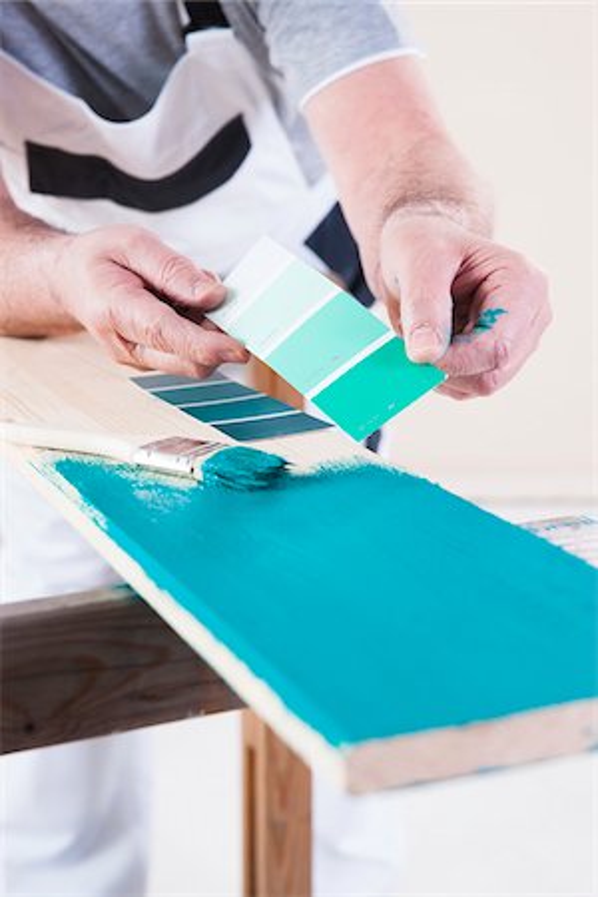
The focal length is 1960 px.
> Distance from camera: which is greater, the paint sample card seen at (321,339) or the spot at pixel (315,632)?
the paint sample card seen at (321,339)
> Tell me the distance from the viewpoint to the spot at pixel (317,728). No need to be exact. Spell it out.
eight hundred twenty-two millimetres
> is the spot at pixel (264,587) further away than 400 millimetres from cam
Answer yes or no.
yes
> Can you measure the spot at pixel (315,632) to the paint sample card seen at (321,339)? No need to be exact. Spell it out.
three hundred twelve millimetres
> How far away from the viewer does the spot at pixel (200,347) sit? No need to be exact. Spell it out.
one thousand one hundred seventy-six millimetres
